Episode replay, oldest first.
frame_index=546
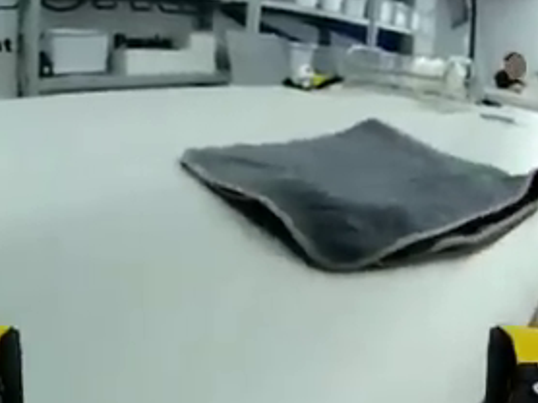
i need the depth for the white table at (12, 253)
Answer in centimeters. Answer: 25.6 centimetres
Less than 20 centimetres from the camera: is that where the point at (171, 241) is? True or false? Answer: false
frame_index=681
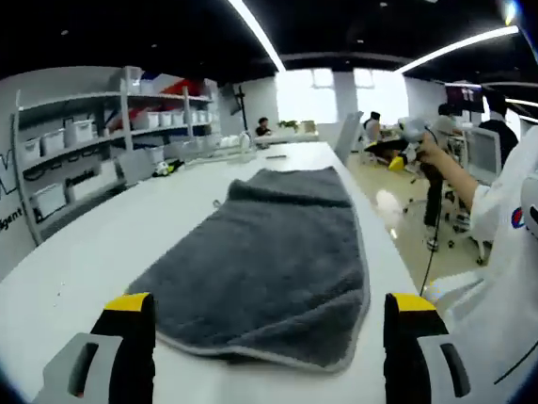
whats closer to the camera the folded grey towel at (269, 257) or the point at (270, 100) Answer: the folded grey towel at (269, 257)
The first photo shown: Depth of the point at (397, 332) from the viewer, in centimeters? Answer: 21.7 centimetres
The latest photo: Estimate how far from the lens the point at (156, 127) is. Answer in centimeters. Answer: 256.1 centimetres
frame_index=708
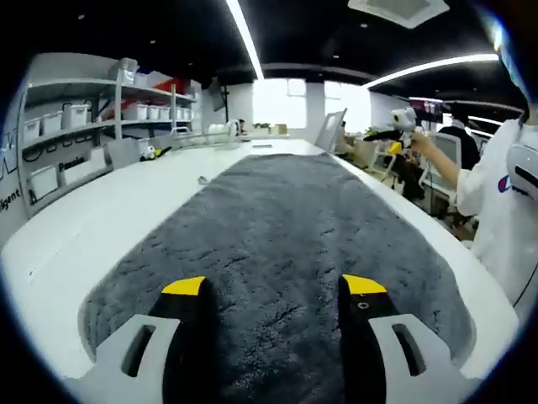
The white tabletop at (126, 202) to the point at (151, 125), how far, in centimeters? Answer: 385.5 centimetres
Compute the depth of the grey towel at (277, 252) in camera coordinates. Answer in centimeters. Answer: 15.3 centimetres
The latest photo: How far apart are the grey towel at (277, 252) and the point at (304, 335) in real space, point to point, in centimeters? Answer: 8.1 centimetres
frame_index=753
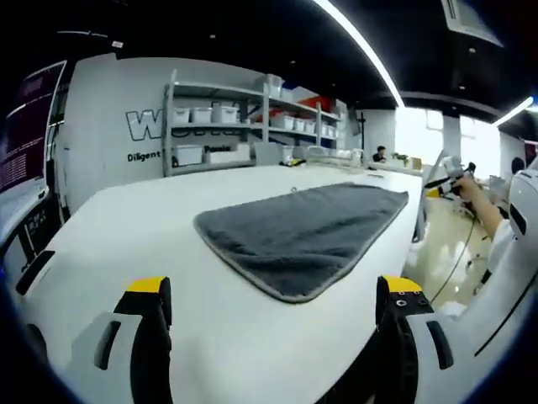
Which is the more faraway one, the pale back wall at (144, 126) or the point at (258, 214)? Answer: the pale back wall at (144, 126)
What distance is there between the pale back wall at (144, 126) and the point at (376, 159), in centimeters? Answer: 531.1 centimetres
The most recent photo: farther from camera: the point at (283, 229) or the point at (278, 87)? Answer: the point at (278, 87)
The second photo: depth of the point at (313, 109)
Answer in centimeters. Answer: 571.5 centimetres
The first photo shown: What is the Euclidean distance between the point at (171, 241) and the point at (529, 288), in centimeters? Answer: 27.2 centimetres
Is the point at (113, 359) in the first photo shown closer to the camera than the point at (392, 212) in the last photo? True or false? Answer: true
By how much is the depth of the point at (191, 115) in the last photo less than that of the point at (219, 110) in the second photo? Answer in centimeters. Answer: 332.4 centimetres
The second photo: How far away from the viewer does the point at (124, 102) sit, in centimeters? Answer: 180.0 centimetres
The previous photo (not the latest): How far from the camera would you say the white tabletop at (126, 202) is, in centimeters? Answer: 26.6 centimetres
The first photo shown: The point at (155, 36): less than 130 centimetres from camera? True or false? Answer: false
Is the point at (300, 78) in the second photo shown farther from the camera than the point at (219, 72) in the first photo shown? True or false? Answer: true
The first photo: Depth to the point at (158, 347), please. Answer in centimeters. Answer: 19.4 centimetres
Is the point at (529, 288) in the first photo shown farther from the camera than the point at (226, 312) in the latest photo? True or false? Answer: true
